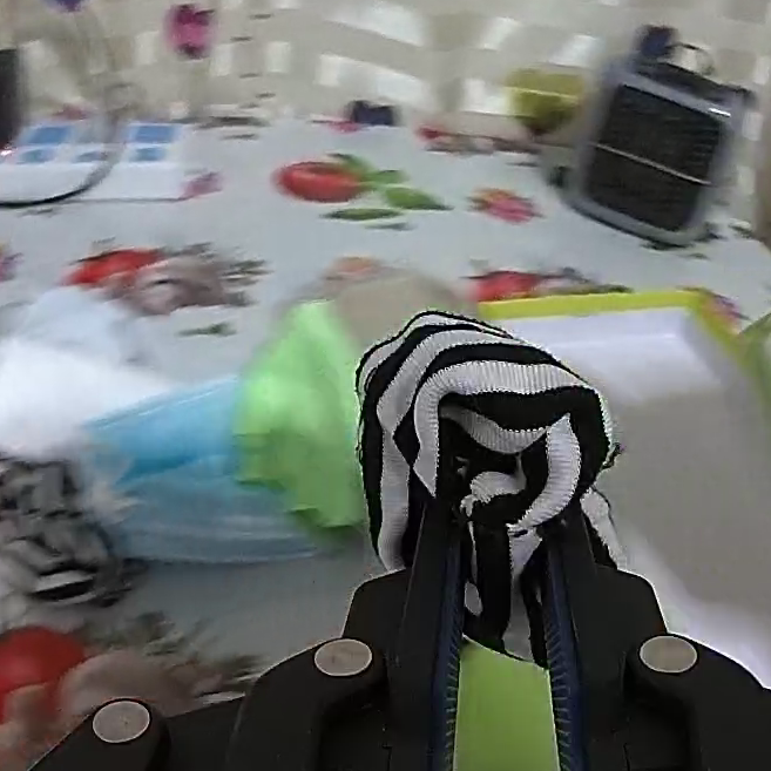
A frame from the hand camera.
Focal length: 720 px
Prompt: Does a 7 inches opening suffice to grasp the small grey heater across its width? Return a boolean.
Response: True

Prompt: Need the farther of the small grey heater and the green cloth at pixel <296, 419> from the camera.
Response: small grey heater

